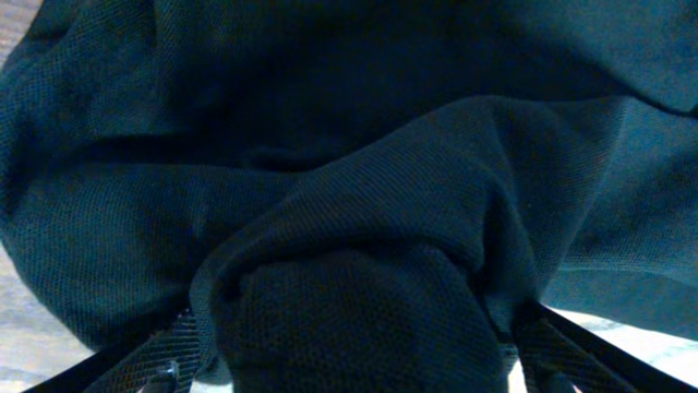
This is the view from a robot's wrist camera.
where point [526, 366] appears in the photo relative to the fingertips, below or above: below
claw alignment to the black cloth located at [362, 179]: 0 centimetres to the right / 4 centimetres up
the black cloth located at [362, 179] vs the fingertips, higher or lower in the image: higher
